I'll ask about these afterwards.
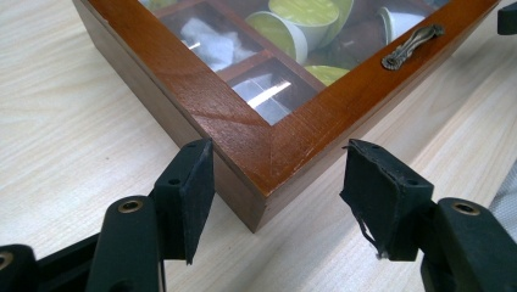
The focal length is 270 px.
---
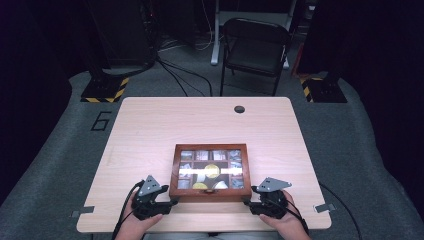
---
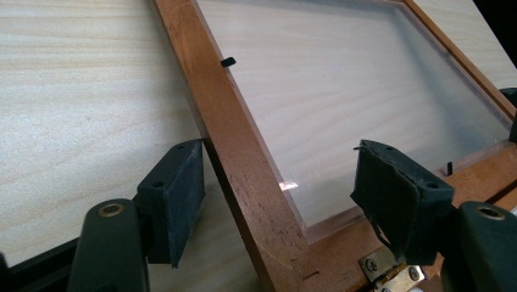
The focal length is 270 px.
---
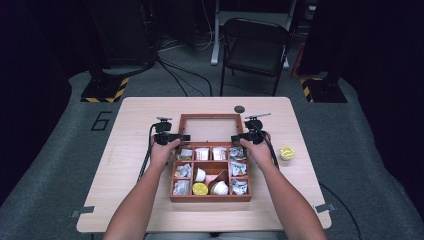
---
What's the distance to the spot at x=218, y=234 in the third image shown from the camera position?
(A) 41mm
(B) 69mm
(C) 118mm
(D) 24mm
C

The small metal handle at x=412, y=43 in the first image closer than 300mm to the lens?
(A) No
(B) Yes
B

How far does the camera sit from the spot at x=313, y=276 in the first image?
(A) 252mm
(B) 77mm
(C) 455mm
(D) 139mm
D

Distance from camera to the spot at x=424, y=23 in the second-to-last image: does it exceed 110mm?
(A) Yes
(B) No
A

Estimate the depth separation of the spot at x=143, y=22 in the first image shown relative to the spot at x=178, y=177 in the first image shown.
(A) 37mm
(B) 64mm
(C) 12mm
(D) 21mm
B

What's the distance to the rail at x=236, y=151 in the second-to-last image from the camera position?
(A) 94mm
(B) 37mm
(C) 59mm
A

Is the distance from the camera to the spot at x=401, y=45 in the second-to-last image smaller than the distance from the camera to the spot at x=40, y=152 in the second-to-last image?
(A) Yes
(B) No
B

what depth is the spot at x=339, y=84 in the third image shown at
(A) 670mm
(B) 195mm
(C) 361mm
B

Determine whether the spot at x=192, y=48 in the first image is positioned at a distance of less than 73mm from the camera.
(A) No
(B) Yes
A

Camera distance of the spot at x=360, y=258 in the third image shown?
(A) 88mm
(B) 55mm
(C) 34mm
A

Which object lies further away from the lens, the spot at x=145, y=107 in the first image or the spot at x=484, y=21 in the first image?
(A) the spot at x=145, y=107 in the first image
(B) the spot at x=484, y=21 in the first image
B

